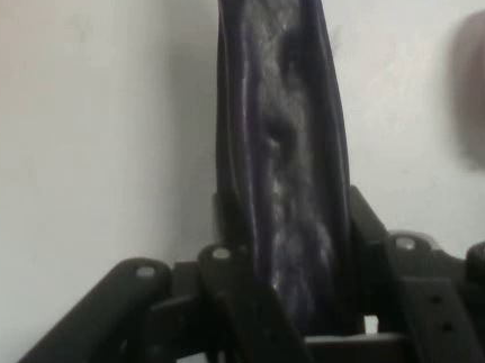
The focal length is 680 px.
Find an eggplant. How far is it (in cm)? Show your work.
Location: (281, 93)
Endpoints: (218, 92), (337, 85)
Apparent span = sqrt((337 - 218)^2 + (92 - 85)^2) = 119 px
True span ≈ 3.0 cm
Distance = focal length * true span / apparent span = 680 * 3.0 / 119 = 17.1 cm
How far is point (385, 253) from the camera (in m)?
0.135
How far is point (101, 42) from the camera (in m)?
0.263
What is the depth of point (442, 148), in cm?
25.7
